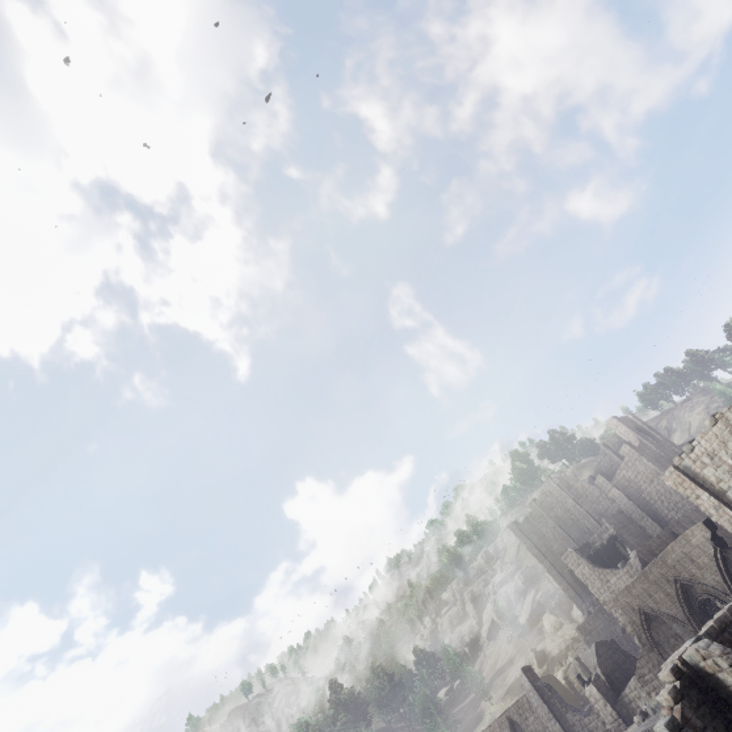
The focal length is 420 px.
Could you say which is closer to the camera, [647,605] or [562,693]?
[647,605]

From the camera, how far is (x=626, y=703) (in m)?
31.8

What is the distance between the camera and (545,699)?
120ft

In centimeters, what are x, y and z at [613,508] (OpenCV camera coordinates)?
(2890, 1669, 5080)

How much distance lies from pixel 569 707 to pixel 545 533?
23.9m

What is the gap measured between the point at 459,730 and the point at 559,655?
27.7m

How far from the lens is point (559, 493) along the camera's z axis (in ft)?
182

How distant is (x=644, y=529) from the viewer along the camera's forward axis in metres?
48.4

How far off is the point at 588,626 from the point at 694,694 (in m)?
37.8

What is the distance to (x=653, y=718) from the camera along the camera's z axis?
28.6 meters

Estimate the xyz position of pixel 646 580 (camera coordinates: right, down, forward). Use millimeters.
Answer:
(19144, 14702, 29917)

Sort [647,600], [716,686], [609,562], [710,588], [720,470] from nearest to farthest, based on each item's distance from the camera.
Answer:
[716,686] < [720,470] < [710,588] < [647,600] < [609,562]

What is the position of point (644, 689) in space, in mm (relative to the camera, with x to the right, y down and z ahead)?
(19536, 22730, 30865)

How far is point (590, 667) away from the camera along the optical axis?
58.8 metres

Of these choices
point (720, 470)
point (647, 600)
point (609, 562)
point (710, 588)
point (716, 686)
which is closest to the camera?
point (716, 686)

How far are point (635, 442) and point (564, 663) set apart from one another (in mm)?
36989

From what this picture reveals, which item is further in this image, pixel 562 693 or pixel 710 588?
pixel 562 693

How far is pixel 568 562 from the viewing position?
45.2 meters

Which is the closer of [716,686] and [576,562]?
[716,686]

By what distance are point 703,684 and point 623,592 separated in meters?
14.6

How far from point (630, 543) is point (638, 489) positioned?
8.66m

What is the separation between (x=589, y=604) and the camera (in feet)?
167

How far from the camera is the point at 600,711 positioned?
1293 inches
